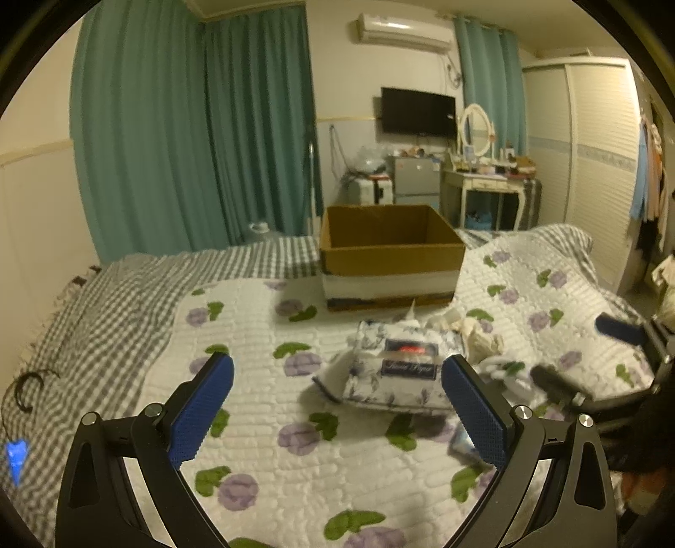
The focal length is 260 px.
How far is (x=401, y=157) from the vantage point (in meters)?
1.735

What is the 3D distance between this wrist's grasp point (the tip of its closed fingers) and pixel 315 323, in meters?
0.263

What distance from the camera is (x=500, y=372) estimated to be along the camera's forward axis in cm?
25.2

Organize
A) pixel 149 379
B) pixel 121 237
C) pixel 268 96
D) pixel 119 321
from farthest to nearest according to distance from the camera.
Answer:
1. pixel 268 96
2. pixel 121 237
3. pixel 119 321
4. pixel 149 379

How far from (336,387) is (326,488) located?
11.1cm

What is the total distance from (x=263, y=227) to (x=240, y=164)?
82.4 cm

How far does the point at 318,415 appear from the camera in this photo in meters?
0.262

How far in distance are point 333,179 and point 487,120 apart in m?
1.641

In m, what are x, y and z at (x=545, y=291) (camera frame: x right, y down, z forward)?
(0.387, 0.015, 0.363)

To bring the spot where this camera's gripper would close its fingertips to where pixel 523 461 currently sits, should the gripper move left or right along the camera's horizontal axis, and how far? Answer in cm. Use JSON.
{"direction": "right", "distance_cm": 5.0}

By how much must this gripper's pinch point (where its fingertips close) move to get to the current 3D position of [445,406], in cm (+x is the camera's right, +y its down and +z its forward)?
(10.0, 7.6, 7.0)

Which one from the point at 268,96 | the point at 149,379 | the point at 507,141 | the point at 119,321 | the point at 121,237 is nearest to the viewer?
the point at 149,379

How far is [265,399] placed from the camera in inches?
11.06

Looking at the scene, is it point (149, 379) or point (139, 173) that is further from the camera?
point (139, 173)

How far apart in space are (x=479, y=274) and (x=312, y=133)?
6.562 feet

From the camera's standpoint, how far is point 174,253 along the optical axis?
1.284 m

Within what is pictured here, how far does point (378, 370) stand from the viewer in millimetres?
223

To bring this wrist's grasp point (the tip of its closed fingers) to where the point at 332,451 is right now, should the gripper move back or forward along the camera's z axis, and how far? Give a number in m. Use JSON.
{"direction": "forward", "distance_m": 0.088}

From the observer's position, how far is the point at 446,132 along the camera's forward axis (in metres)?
1.915

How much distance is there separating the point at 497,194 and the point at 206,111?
2820 mm

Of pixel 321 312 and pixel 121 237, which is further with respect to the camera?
pixel 121 237

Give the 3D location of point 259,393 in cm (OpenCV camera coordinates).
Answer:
(-9.1, 13.3, 28.9)

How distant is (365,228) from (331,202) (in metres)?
1.796

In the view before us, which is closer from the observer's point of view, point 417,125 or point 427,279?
point 427,279

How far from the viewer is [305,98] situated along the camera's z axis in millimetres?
1801

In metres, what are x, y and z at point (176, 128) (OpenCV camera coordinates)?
(-1.006, -0.987, 1.207)

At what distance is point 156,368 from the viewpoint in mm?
289
